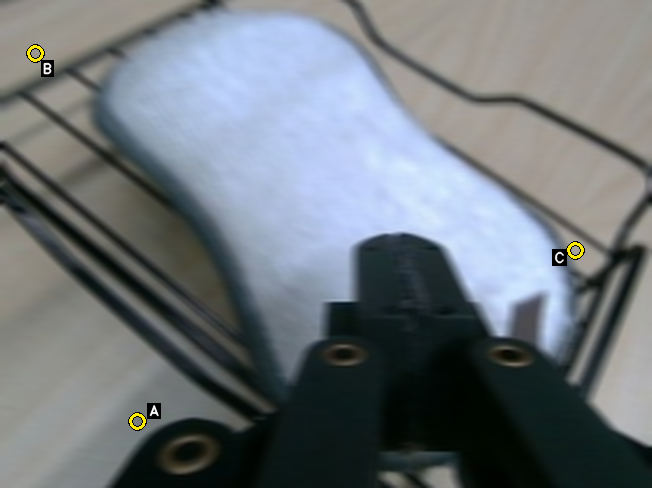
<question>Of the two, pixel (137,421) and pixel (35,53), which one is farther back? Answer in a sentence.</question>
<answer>In terms of distance to the camera, between pixel (137,421) and pixel (35,53) the larger belongs to pixel (35,53).</answer>
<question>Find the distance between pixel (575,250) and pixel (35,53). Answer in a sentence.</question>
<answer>A string stretched from pixel (575,250) to pixel (35,53) would measure 256 millimeters.</answer>
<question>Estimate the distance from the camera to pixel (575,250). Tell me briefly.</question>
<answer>Pixel (575,250) has a depth from the camera of 211 millimeters.</answer>
